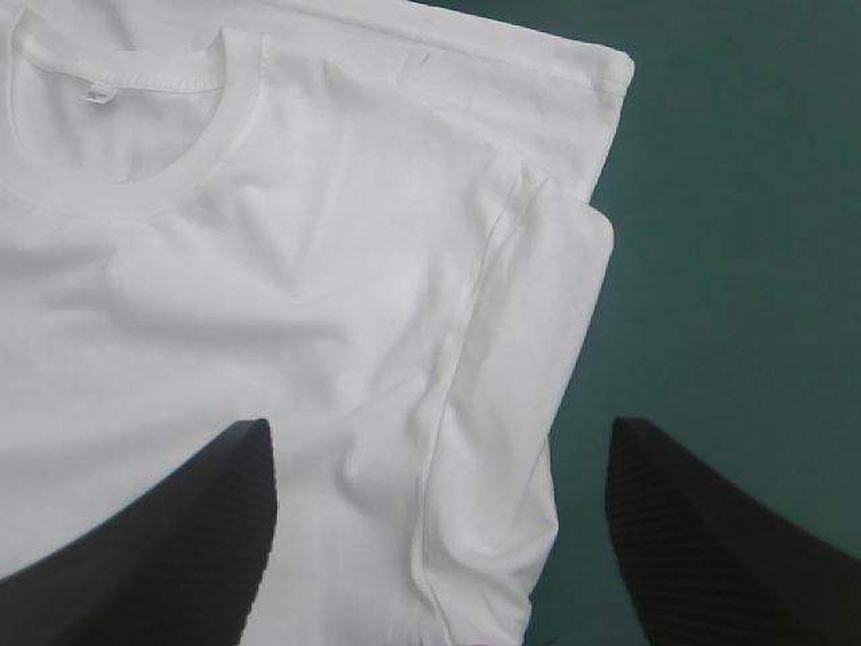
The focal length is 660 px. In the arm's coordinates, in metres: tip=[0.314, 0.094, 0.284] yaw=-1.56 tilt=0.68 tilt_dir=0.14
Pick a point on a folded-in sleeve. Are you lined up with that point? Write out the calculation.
Folded-in sleeve: at (518, 404)
Going straight down, the gripper lands at: (468, 489)
Gap right in the image ≈ 0.023 m
Gap up in the image ≈ 0.039 m
Image right, in the arm's axes = (cos(yaw), sin(yaw)) = (cos(-1.56), sin(-1.56)) = (0.011, -1.000)
Image up, in the arm's axes = (-sin(yaw), cos(yaw)) = (1.000, 0.011)
Move = gap right · image right + gap up · image up = 0.023 · (0.011, -1.000) + 0.039 · (1.000, 0.011) = (0.039, -0.023) m
New position = tip + move = (0.314, 0.094) + (0.039, -0.023) = (0.353, 0.071) m
Distance to move = √(0.039² + (-0.023)²) = 0.045 m
Lined up (within 0.02 m)? 0.045 ≥ 0.02, so no
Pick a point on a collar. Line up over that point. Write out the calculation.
Collar: at (176, 163)
Going straight down, the gripper lands at: (468, 489)
Gap right in the image ≈ -0.159 m
Gap up in the image ≈ 0.167 m
Image right, in the arm's axes = (cos(yaw), sin(yaw)) = (cos(-1.56), sin(-1.56)) = (0.011, -1.000)
Image up, in the arm's axes = (-sin(yaw), cos(yaw)) = (1.000, 0.011)
Move = gap right · image right + gap up · image up = -0.159 · (0.011, -1.000) + 0.167 · (1.000, 0.011) = (0.165, 0.161) m
New position = tip + move = (0.314, 0.094) + (0.165, 0.161) = (0.479, 0.255) m
Distance to move = √(0.165² + 0.161²) = 0.231 m
Lined up before the move (within 0.02 m)? 0.231 ≥ 0.02, so no
